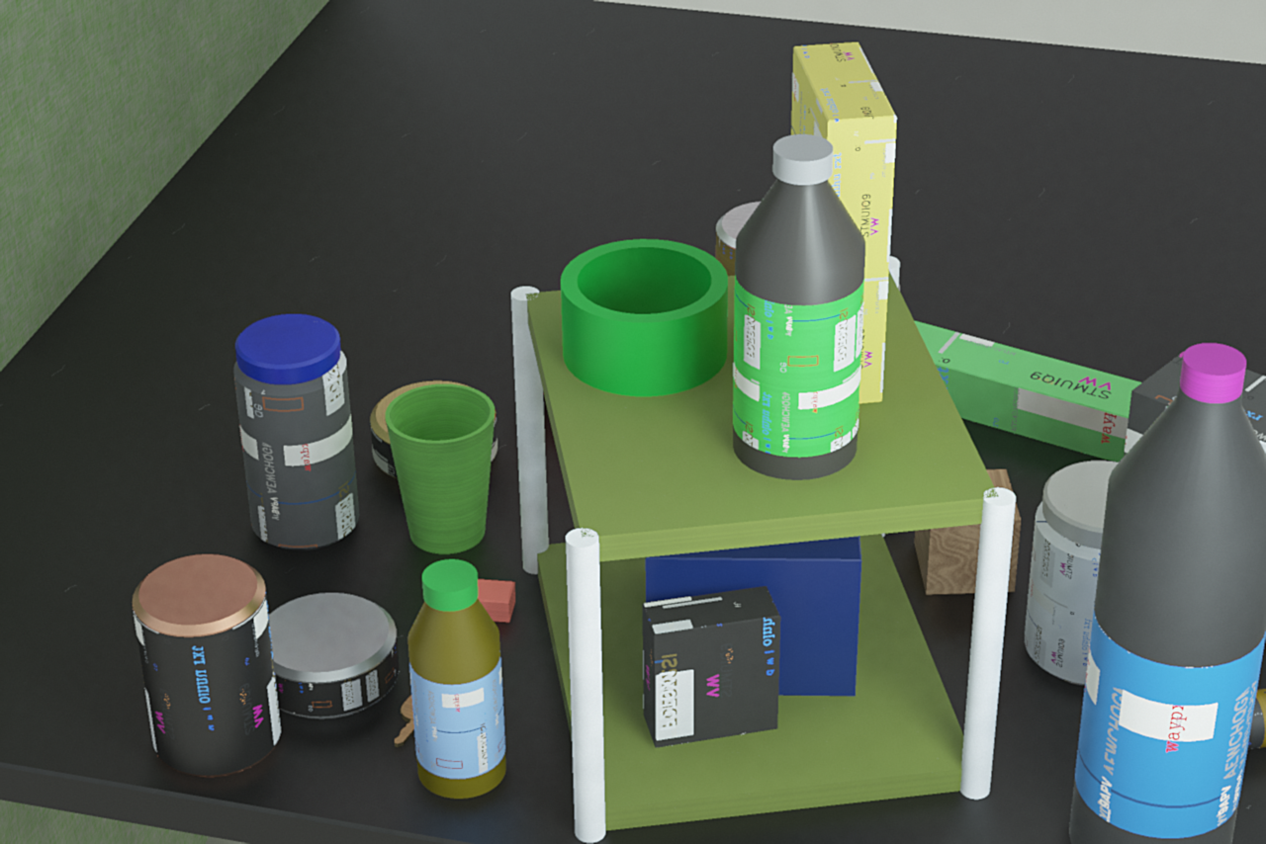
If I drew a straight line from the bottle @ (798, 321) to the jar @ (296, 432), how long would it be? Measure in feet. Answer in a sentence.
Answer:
The segment joining the bottle @ (798, 321) and the jar @ (296, 432) has a length of 1.4 feet.
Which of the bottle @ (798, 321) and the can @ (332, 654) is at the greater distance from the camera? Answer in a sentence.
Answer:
Comparing the bottle @ (798, 321) with the can @ (332, 654), the object at greater depth is the can.
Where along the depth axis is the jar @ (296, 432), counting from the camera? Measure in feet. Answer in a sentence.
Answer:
The estimated depth of the jar @ (296, 432) from the camera is 5.1 feet.
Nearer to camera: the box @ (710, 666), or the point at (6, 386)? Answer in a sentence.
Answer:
Weighing the box @ (710, 666) against the point at (6, 386) for camera distance, the nearer is the box @ (710, 666).
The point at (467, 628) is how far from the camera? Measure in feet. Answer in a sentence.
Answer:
The z-distance from the camera to the point at (467, 628) is 4.5 feet.
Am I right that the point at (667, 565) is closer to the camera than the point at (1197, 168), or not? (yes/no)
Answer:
yes
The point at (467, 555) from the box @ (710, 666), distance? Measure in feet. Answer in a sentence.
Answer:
The real-world distance between the point at (467, 555) and the box @ (710, 666) is approximately 0.9 feet.
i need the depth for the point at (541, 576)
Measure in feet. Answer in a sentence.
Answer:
Seen from the camera, the point at (541, 576) lies at a depth of 5.1 feet.
